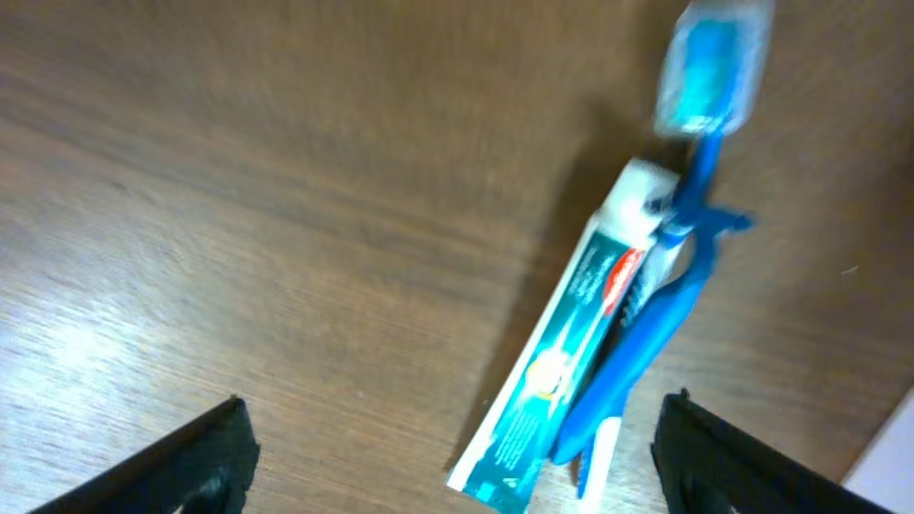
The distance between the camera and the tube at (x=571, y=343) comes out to 15.6 cm.
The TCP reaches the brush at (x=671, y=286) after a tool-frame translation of 6.8 cm to the right, 0.1 cm up and 5.6 cm forward.
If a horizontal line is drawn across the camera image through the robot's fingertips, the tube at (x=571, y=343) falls above it.
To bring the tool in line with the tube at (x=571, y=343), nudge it right.
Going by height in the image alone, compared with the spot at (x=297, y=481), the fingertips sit higher.
